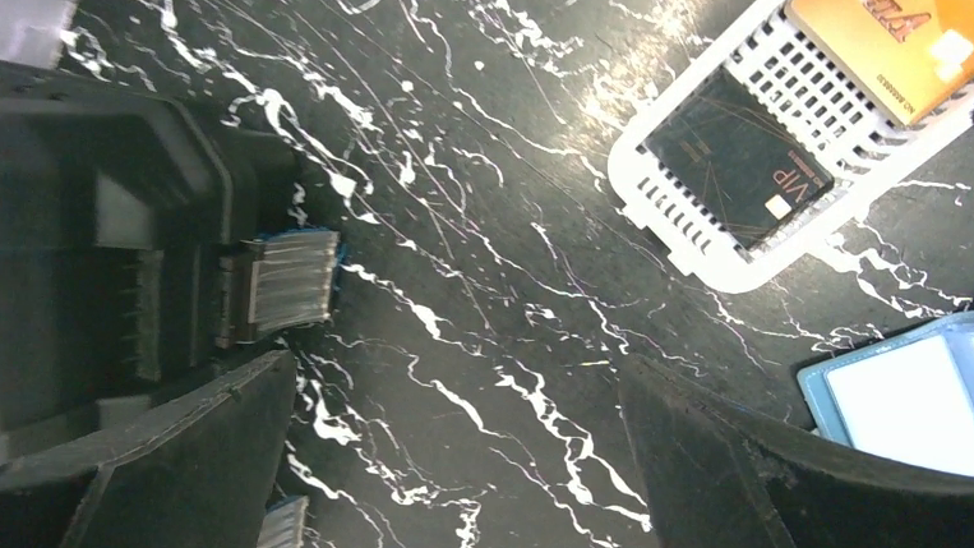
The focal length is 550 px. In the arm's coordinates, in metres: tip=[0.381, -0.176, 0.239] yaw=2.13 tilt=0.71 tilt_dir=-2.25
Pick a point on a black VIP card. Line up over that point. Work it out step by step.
Black VIP card: at (721, 143)
Where the gripper would land: (549, 252)
Gap right in the picture ~ 0.094 m
Gap up in the picture ~ 0.067 m
Picture right, in the arm's axes = (cos(yaw), sin(yaw)) = (cos(2.13), sin(2.13)) = (-0.531, 0.848)
Picture up, in the arm's axes = (-sin(yaw), cos(yaw)) = (-0.848, -0.531)
Move = gap right * picture right + gap up * picture up = 0.094 * (-0.531, 0.848) + 0.067 * (-0.848, -0.531) = (-0.107, 0.044) m
Goal = tip + move = (0.381, -0.176) + (-0.107, 0.044) = (0.274, -0.132) m
Distance to move = sqrt((-0.107)**2 + 0.044**2) = 0.116 m
Lined up before the move (within 0.02 m)? 0.116 >= 0.02, so no
